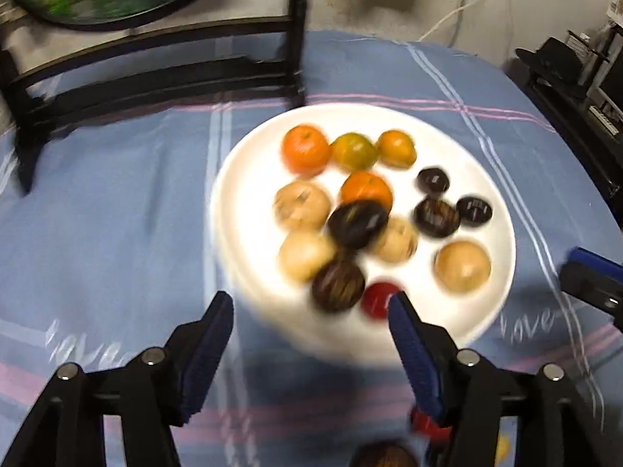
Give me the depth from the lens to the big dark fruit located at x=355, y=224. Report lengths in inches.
7.8 inches.
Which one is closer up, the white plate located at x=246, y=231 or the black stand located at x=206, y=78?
The white plate.
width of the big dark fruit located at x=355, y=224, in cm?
3.8 centimetres.
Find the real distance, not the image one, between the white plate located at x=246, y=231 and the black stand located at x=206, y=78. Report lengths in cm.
19.0 centimetres.
